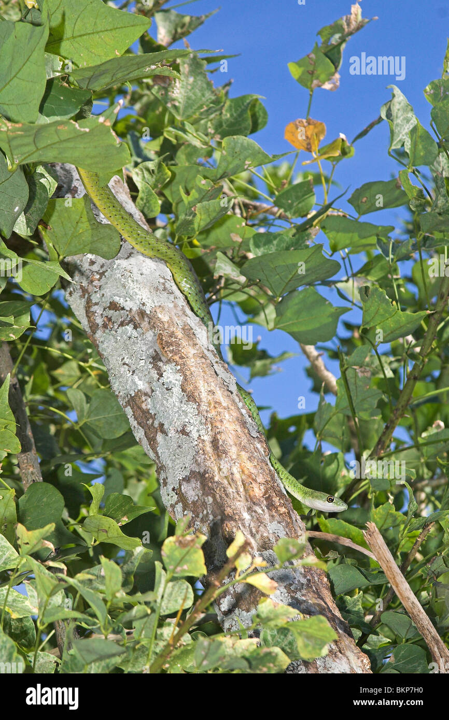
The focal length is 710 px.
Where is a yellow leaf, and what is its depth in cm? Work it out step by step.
Pixel: (306, 134)
Edges: (284, 134), (325, 134)
Apparent size = 325 − 284 = 41 px
Actual size ≈ 5.8 cm
Distance = focal length × actual size / apparent size = 710 × 5.8 / 41 = 100.4 cm
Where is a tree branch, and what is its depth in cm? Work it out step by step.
Pixel: (198, 432)
Edges: (65, 166), (328, 670)
Apparent size = √((328 − 65)² + (670 − 166)²) = 568 px
Actual size ≈ 62.0 cm
Distance = focal length × actual size / apparent size = 710 × 62.0 / 568 = 77.5 cm
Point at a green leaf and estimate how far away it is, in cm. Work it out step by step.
Pixel: (126, 70)
Edges: (71, 80), (191, 51)
Apparent size = √((191 − 71)² + (80 − 51)²) = 123 px
Actual size ≈ 12.5 cm
Distance = focal length × actual size / apparent size = 710 × 12.5 / 123 = 72.2 cm
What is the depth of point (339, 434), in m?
1.063
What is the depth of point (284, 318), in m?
0.937
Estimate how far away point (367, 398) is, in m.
0.968
